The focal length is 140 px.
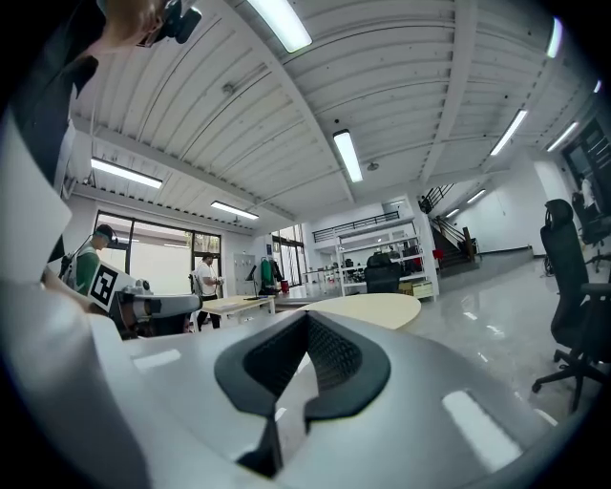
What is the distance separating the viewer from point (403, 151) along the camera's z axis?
209.1 centimetres

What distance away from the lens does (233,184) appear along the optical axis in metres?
2.55

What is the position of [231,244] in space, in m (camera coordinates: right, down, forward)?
(-2.562, 0.117, 4.388)

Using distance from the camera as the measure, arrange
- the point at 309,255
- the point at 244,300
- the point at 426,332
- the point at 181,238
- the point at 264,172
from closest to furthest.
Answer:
the point at 426,332 → the point at 244,300 → the point at 264,172 → the point at 181,238 → the point at 309,255

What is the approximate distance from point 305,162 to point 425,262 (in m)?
3.27

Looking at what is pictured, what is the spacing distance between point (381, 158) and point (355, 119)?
104.8 cm

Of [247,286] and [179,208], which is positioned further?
[247,286]

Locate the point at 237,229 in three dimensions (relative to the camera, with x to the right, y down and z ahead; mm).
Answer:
(-2464, -369, 4598)

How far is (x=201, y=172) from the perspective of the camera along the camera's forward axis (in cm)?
193.9

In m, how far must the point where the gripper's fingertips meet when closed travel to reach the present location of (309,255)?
5.76

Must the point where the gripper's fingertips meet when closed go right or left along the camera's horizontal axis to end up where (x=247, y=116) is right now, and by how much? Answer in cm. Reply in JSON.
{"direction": "left", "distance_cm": 72.4}

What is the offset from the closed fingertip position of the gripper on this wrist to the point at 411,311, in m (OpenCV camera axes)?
(0.608, 0.366, 0.581)

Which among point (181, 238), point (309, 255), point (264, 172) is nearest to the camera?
point (264, 172)

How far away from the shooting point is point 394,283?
155.0 centimetres

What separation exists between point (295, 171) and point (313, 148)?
60.8cm

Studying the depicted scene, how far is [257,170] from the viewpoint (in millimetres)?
2313

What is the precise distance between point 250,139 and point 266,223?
3388 mm

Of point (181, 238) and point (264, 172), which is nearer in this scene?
point (264, 172)

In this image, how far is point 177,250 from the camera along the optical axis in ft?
10.19

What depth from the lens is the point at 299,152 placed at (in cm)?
206.6

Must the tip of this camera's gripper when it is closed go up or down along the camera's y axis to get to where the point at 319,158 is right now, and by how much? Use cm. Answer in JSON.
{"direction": "up", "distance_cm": 145.7}

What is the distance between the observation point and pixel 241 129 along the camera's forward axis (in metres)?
1.47

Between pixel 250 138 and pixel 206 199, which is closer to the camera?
pixel 250 138

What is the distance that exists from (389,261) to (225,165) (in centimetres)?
282.6

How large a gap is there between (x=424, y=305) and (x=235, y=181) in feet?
14.57

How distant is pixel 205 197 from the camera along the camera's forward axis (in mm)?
2712

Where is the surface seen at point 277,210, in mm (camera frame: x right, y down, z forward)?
(-870, -812, 3801)
